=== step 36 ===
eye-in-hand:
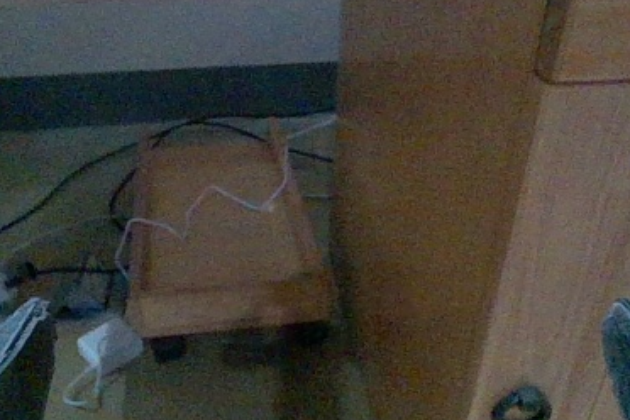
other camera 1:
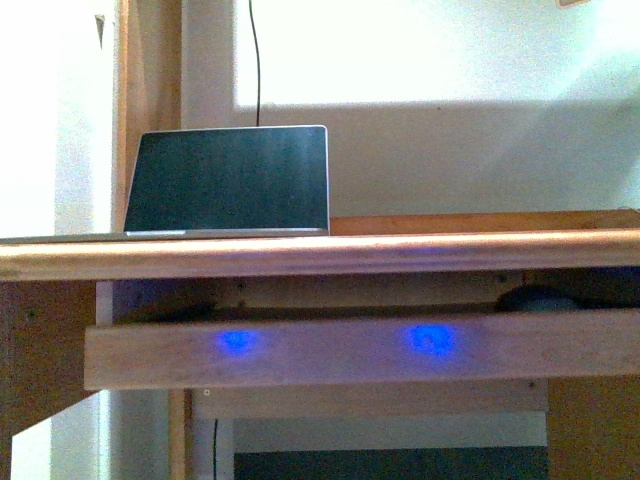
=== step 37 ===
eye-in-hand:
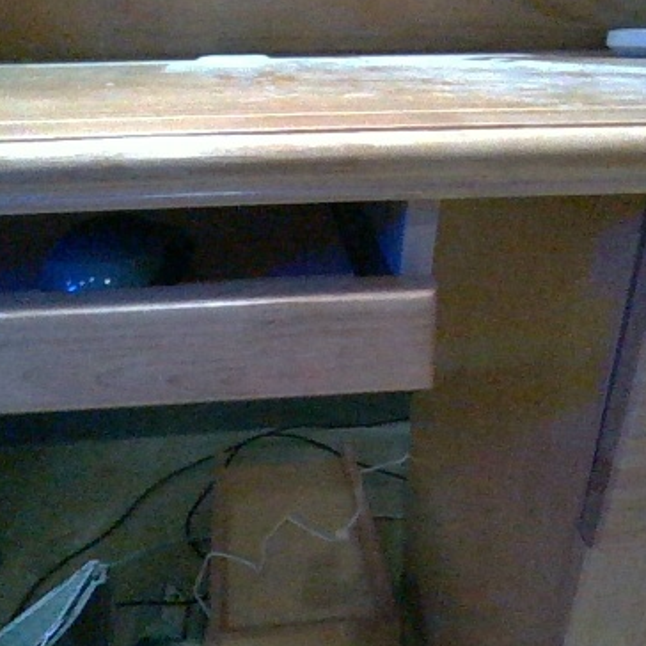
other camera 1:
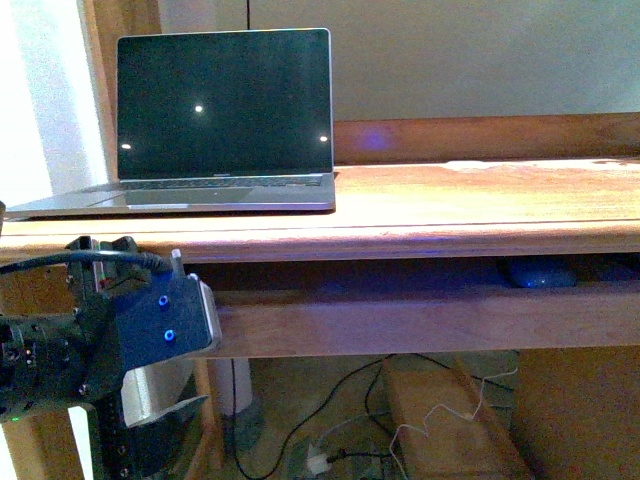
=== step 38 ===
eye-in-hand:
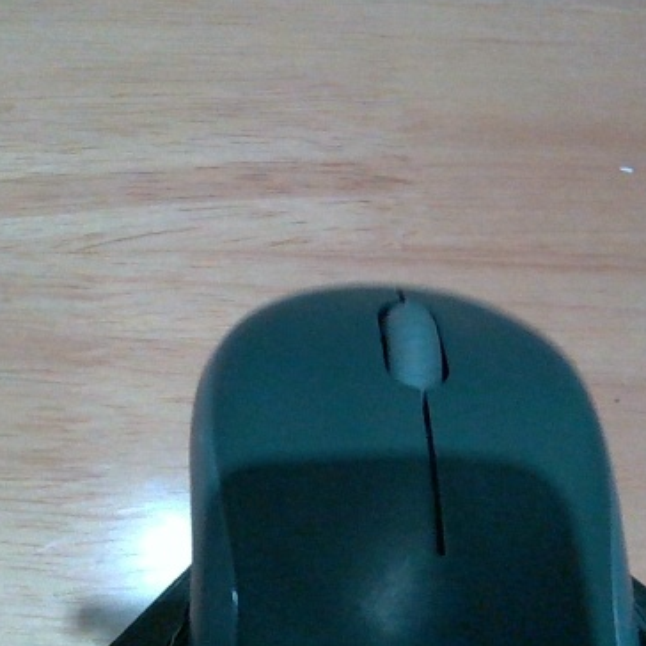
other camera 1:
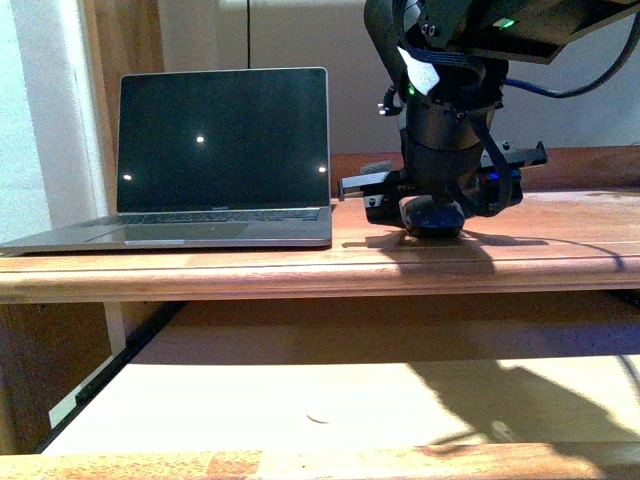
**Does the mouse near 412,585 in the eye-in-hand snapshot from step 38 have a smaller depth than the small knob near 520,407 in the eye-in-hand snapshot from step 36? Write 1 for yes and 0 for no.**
1

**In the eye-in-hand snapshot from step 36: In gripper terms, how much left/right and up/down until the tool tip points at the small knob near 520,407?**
right by 0.168 meters / down by 0.306 meters

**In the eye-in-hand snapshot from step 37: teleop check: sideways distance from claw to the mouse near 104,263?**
left by 0.109 meters

